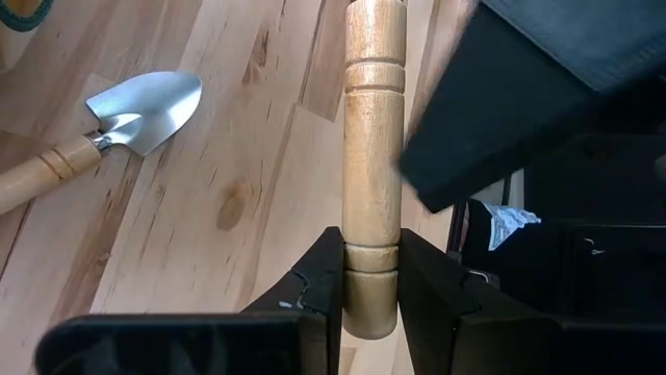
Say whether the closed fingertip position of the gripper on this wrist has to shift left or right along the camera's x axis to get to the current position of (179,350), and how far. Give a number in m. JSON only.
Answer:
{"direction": "left", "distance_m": 0.027}

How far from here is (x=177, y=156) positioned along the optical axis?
9.18 inches

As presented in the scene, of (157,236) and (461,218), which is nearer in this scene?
(157,236)

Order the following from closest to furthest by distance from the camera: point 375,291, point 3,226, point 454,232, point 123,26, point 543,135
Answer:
point 543,135, point 375,291, point 3,226, point 123,26, point 454,232

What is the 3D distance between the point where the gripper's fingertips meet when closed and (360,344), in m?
0.248

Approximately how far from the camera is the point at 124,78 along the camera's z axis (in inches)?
8.51

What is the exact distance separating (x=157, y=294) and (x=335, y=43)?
256mm

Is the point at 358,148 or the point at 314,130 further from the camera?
the point at 314,130

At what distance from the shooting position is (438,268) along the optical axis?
0.076m

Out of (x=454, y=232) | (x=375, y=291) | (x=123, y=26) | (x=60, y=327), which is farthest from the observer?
(x=454, y=232)

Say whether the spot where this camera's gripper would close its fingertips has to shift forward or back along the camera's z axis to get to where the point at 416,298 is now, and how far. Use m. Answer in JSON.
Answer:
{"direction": "back", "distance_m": 0.036}

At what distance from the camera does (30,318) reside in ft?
0.613

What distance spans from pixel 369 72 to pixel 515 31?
0.038 m

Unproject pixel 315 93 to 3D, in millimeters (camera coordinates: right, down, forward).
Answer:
(-17, -87, 300)

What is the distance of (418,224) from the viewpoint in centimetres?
37.4

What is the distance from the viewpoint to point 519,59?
0.218ft

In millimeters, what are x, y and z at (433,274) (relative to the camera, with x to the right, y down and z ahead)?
(21, 18, 72)

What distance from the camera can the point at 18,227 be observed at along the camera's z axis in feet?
0.607

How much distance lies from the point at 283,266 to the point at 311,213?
0.051 metres

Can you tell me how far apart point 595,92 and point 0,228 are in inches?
10.31

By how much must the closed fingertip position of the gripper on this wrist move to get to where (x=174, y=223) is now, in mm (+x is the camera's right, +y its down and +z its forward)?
(-121, 3, 122)

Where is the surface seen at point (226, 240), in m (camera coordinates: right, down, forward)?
(-0.081, 0.036, 0.251)

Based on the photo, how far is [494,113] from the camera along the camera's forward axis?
0.227ft

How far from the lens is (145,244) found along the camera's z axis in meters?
0.220

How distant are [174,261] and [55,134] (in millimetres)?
104

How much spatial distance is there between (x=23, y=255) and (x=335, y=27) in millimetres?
288

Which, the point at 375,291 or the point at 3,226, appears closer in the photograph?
the point at 375,291
